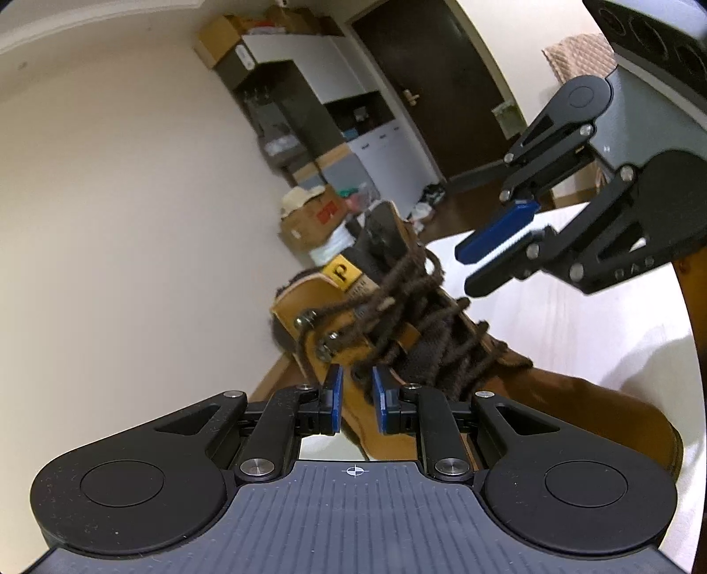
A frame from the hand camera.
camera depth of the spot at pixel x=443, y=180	3.82m.
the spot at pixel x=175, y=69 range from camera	1.78m.
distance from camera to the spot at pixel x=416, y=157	3.55m.
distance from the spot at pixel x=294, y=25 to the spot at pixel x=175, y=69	1.30m.
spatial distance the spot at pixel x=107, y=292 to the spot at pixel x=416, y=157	3.35m.
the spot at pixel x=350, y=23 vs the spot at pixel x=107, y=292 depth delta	1.68m.
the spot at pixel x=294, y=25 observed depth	2.36m.
